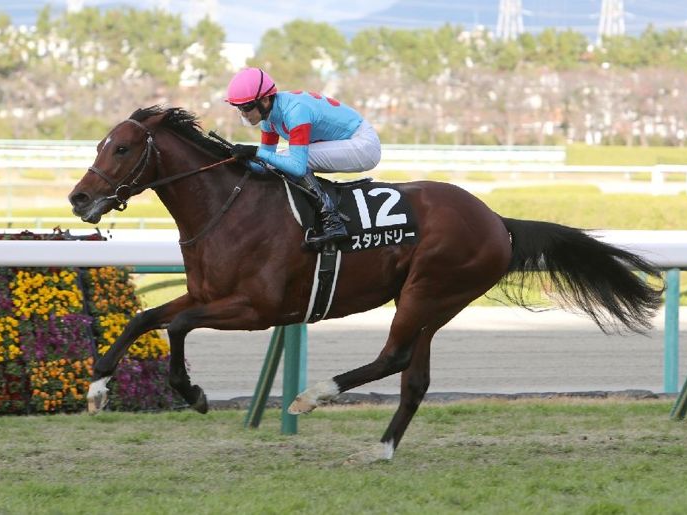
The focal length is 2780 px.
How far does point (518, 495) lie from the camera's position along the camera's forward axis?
8.52 metres

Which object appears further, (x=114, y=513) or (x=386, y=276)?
(x=386, y=276)

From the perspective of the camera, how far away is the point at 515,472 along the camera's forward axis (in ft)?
30.8

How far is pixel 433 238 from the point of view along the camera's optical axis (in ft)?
33.7

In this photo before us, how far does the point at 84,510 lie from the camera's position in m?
7.89

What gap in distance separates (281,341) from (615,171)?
28034 millimetres

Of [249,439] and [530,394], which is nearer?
[249,439]

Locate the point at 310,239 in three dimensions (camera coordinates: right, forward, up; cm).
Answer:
(-12, 977, 6)

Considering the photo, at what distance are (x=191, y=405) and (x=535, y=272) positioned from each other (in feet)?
6.24

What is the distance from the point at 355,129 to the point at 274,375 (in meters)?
1.41

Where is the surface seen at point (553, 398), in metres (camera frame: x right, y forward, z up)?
(1.01, 13.36, -0.68)

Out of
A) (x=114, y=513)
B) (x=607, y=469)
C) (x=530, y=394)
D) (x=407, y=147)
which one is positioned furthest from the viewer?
(x=407, y=147)

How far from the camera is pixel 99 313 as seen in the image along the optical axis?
39.4 ft

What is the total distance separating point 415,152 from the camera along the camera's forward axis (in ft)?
187

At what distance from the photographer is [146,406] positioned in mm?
12032

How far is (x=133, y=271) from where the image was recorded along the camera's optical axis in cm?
1272

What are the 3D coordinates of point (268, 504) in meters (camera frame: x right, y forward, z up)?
(-0.22, 8.05, -0.72)

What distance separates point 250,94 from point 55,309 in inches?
95.6

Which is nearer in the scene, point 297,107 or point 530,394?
point 297,107

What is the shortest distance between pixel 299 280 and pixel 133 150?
75cm

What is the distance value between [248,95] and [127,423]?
2162 mm

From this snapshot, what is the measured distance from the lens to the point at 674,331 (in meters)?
13.3

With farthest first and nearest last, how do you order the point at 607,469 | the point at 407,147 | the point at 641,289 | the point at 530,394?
the point at 407,147
the point at 530,394
the point at 641,289
the point at 607,469
